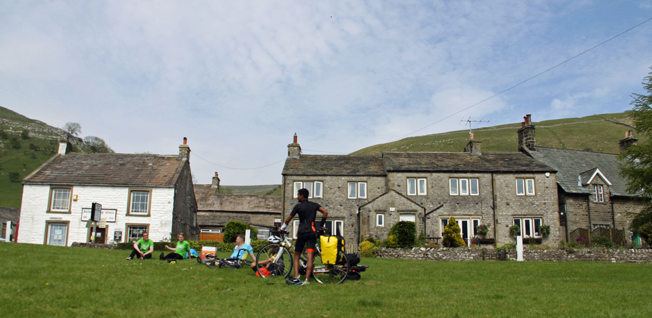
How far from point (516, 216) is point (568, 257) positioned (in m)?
12.0

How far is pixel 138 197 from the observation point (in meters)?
35.7

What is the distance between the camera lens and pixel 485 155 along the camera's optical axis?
127 ft

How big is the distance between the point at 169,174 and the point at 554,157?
106ft

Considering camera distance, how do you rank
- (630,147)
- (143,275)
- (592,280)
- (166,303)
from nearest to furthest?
(166,303), (143,275), (592,280), (630,147)

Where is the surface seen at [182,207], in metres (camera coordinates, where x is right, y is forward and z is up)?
(-12.05, 38.59, -4.10)

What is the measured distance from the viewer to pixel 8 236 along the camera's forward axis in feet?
106

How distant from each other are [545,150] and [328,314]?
38083mm

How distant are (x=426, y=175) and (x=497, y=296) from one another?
88.2 ft

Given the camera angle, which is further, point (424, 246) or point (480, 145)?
point (480, 145)

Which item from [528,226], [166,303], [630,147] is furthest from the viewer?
[528,226]

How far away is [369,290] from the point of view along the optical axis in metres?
10.2

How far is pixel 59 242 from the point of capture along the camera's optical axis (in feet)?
114

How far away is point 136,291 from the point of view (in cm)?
909

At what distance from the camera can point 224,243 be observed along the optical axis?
3044cm

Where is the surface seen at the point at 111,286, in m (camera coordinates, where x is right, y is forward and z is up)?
(-4.41, 9.45, -2.61)

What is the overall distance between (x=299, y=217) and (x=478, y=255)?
15.5m

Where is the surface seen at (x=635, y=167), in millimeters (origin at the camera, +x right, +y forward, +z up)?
(18910, 28078, -530)

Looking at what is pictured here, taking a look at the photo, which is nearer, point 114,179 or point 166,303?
point 166,303

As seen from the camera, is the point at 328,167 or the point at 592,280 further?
the point at 328,167

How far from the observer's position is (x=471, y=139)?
3891cm

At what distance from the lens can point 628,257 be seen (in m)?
23.8

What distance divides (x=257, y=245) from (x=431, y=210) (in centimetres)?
1404
